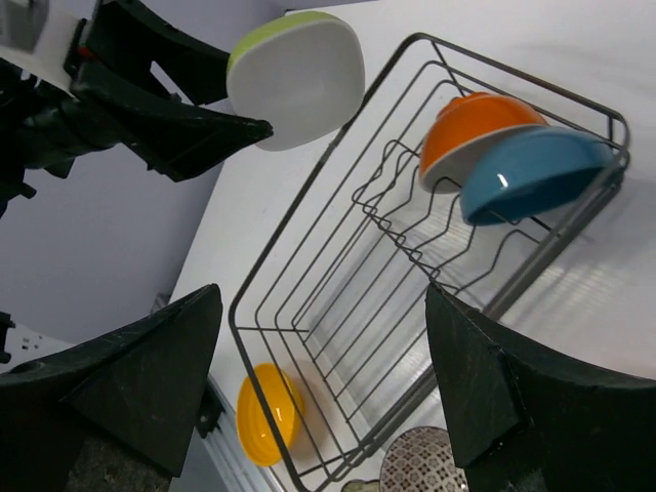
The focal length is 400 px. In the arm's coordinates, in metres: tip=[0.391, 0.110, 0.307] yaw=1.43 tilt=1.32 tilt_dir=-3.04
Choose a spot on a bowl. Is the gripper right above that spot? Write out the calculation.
Bowl: at (294, 69)
Spot straight below the gripper: (564, 349)
Offset right in the image ≈ -0.062 m
Offset up in the image ≈ 0.170 m
Image right, in the arm's axes = (cos(yaw), sin(yaw)) = (cos(1.43), sin(1.43)) = (0.140, 0.990)
Image up, in the arm's axes = (-sin(yaw), cos(yaw)) = (-0.990, 0.140)
Move = offset right × image right + offset up × image up = -0.062 × (0.140, 0.990) + 0.170 × (-0.990, 0.140) = (-0.177, -0.038) m
New position = tip + move = (0.391, 0.110) + (-0.177, -0.038) = (0.214, 0.072) m
Length of the move = √((-0.177)² + (-0.038)²) = 0.181 m
Lined up (within 0.02 m)? 0.181 ≥ 0.02, so no
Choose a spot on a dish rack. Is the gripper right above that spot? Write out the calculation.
Dish rack: at (331, 294)
Spot straight below the gripper: (564, 349)
Offset right in the image ≈ -0.278 m
Offset up in the image ≈ 0.093 m
Image right, in the arm's axes = (cos(yaw), sin(yaw)) = (cos(1.43), sin(1.43)) = (0.140, 0.990)
Image up, in the arm's axes = (-sin(yaw), cos(yaw)) = (-0.990, 0.140)
Move = offset right × image right + offset up × image up = -0.278 × (0.140, 0.990) + 0.093 × (-0.990, 0.140) = (-0.131, -0.262) m
New position = tip + move = (0.391, 0.110) + (-0.131, -0.262) = (0.260, -0.152) m
Length of the move = √((-0.131)² + (-0.262)²) = 0.293 m
Lined up (within 0.02 m)? 0.293 ≥ 0.02, so no
